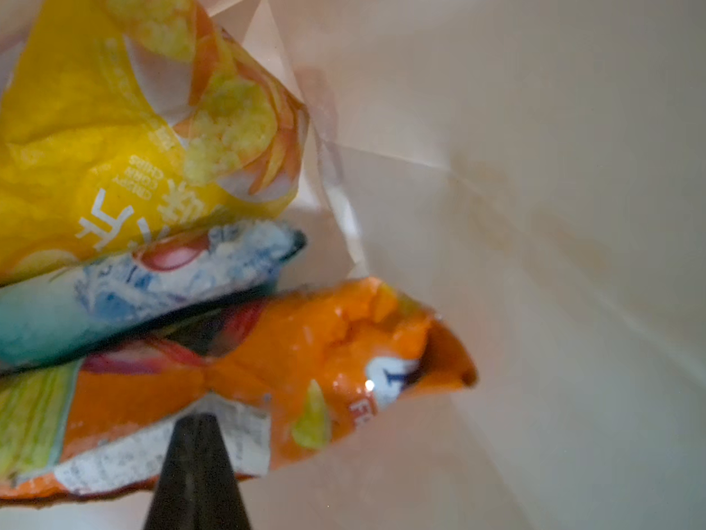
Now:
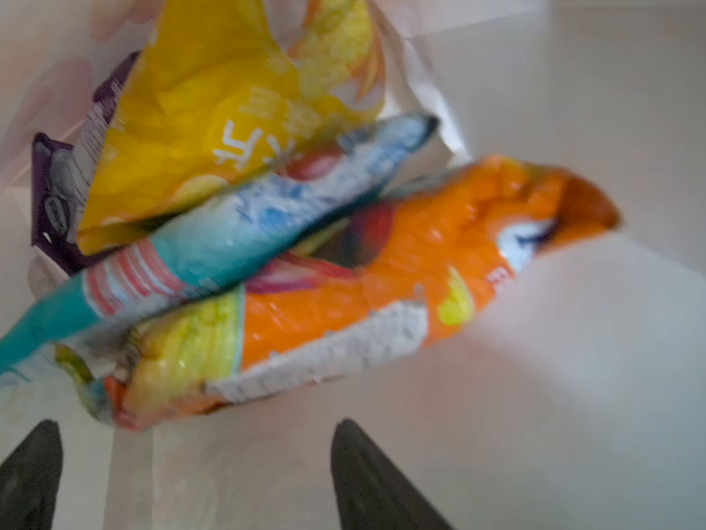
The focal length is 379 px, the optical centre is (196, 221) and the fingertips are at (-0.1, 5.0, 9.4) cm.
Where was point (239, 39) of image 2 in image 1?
[109, 105]
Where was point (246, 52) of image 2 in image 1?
[121, 120]
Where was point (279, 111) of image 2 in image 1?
[158, 191]
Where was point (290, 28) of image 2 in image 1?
[174, 105]
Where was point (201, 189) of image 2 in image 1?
[45, 263]
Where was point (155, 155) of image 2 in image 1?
[13, 211]
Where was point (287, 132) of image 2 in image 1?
[162, 216]
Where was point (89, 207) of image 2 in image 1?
out of view
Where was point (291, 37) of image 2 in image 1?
[177, 113]
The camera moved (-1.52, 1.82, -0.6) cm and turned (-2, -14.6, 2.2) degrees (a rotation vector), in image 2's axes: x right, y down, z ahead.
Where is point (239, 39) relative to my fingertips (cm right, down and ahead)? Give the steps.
In image 1: (109, 105)
Lens distortion: small, but non-square pixels can throw off triangulation
Depth by eye: about 12.0 cm
Right of the camera: about 1.4 cm
Down from the camera: about -5.4 cm
Offset = (right, down, depth) - fingertips = (1.4, -5.4, 12.0) - (-0.1, 5.0, 9.4) = (1.5, -10.4, 2.6) cm
Between the fingers? no
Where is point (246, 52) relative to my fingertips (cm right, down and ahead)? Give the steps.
In image 1: (121, 120)
Lens distortion: small, but non-square pixels can throw off triangulation
Depth by eye: about 12.2 cm
Right of the camera: about 1.6 cm
Down from the camera: about -5.1 cm
Offset = (right, down, depth) - fingertips = (1.6, -5.1, 12.2) - (-0.1, 5.0, 9.4) = (1.7, -10.1, 2.8) cm
Between the fingers? no
